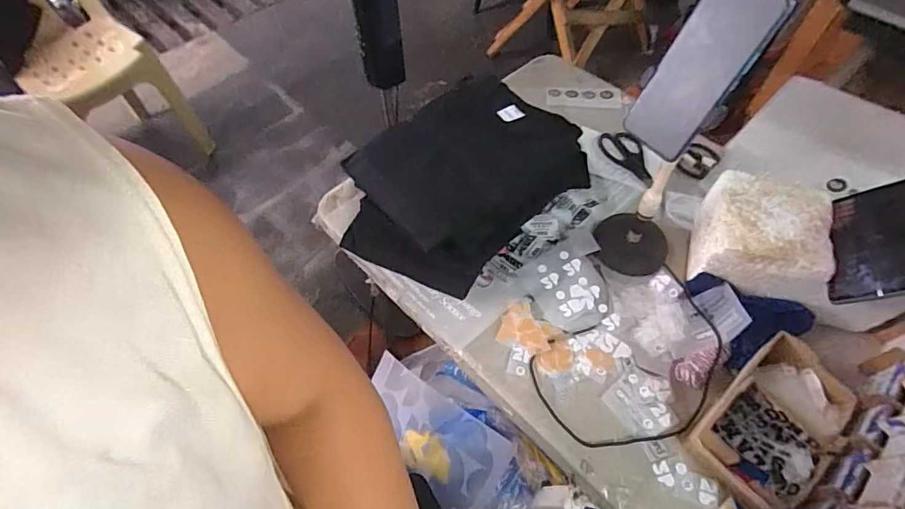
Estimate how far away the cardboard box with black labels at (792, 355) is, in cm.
56.0
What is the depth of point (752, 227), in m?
0.60
